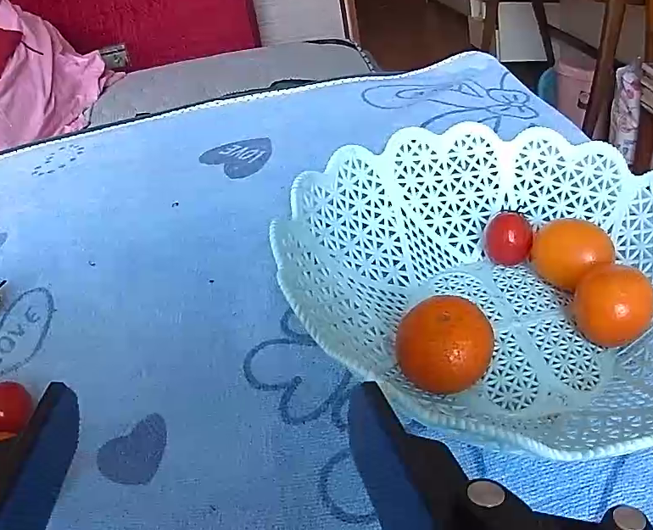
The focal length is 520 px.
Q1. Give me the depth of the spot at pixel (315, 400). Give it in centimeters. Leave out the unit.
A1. 21.6

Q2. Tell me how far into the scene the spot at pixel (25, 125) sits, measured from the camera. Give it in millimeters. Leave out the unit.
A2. 1359

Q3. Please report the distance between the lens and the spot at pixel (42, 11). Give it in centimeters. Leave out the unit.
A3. 257.5

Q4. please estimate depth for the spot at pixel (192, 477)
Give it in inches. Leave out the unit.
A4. 7.5

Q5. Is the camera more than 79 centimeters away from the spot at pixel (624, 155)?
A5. Yes

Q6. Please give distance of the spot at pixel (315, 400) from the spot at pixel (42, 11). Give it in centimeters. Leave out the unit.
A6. 331.6

